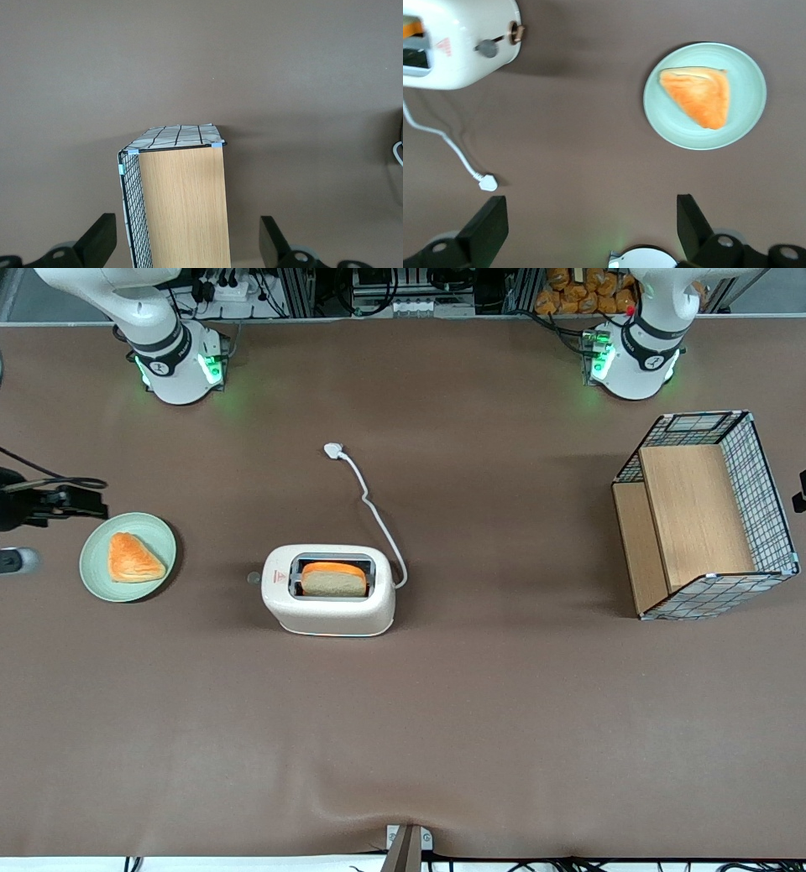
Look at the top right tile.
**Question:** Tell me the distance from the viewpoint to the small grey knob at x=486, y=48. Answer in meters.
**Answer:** The small grey knob at x=486, y=48 sits about 0.365 meters away.

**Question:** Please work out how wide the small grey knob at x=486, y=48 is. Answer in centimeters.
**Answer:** I'd put it at 2.5 centimeters.

